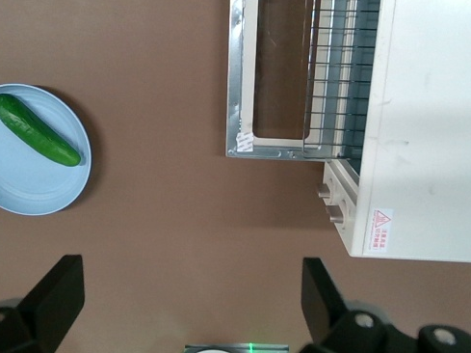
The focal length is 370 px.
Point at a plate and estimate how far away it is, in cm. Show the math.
Pixel: (12, 175)
Opposite edges: (24, 84), (24, 214)
Size in the image = 214 - 84 = 130 px
Physical size: about 22.3 cm
Distance = focal length * physical size / size in the image = 370 * 22.3 / 130 = 63.5 cm
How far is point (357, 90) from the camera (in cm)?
54.4
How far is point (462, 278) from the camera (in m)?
0.657
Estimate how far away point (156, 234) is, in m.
0.659
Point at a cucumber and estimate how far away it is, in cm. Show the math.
Pixel: (13, 114)
Opposite edges: (26, 142), (43, 122)
Size in the image = sqrt((43 - 26)^2 + (142 - 122)^2) = 26 px
Physical size: about 3.9 cm
Distance = focal length * physical size / size in the image = 370 * 3.9 / 26 = 55.5 cm
